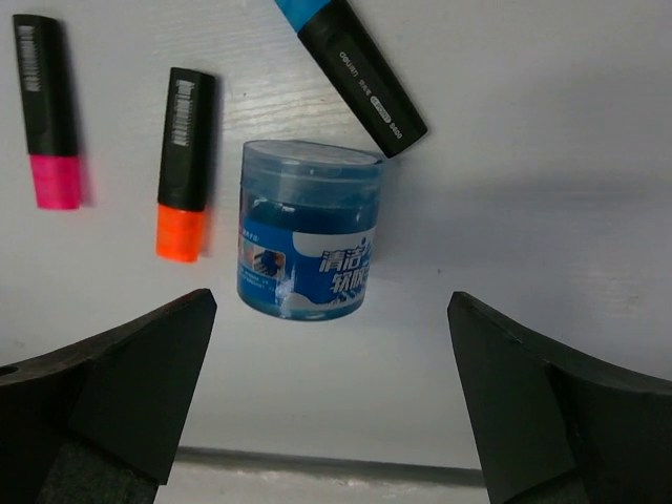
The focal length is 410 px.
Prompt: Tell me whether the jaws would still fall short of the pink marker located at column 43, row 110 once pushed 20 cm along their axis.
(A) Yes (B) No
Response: B

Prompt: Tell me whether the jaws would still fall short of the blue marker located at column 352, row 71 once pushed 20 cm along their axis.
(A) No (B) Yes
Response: A

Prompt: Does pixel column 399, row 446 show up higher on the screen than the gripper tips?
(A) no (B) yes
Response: A

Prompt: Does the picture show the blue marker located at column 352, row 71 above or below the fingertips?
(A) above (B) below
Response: A

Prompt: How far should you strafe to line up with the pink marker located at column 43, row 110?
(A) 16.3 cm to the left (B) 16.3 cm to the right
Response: A

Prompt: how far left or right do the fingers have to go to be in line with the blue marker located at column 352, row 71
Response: 0.8 cm to the right.

